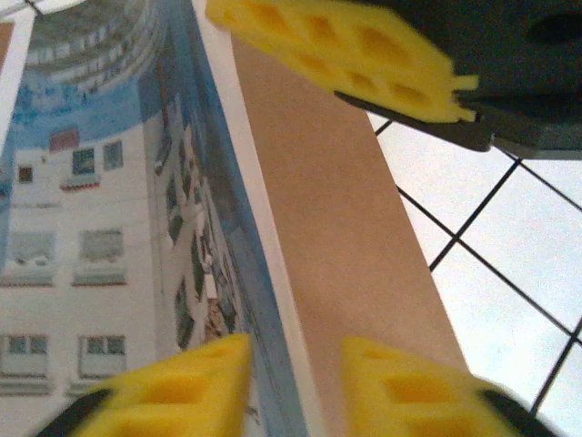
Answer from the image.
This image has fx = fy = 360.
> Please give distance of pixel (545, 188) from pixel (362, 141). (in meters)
Roughly 0.15 m.
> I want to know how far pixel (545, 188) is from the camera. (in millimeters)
Roughly 290 mm.
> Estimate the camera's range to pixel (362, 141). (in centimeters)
Roughly 29 cm.
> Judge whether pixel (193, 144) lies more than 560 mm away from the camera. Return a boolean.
False
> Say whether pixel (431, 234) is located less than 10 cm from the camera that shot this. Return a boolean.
False
